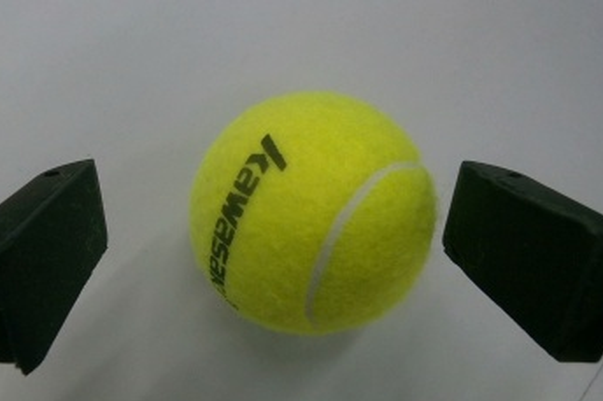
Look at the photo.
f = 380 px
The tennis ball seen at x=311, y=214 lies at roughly 76 millimeters from the camera.
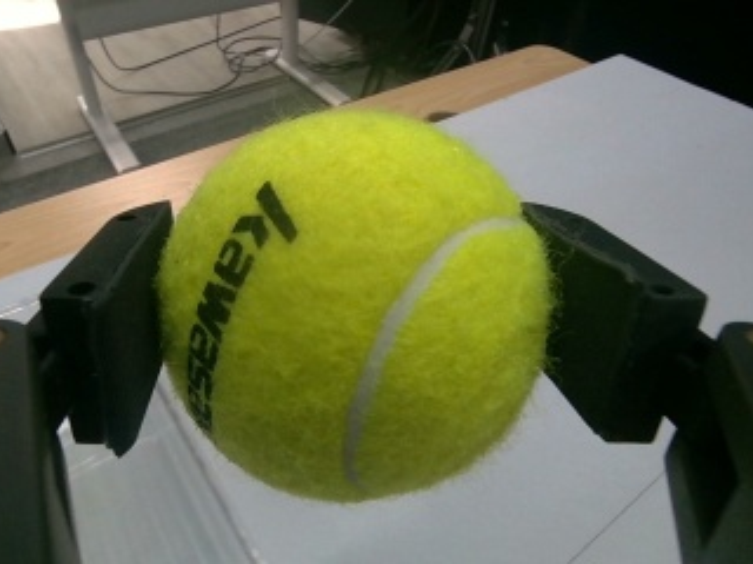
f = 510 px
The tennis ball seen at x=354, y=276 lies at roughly 71 millimeters from the camera.
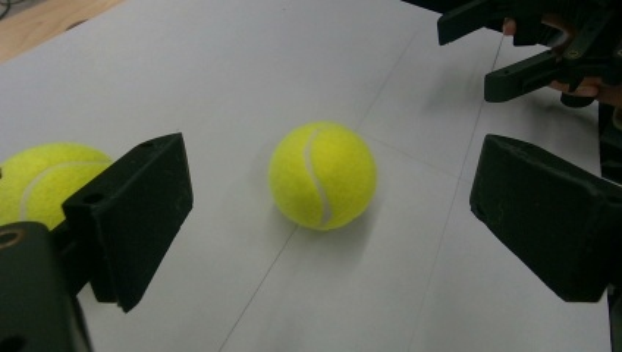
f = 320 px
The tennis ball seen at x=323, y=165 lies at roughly 170 millimeters from the camera.
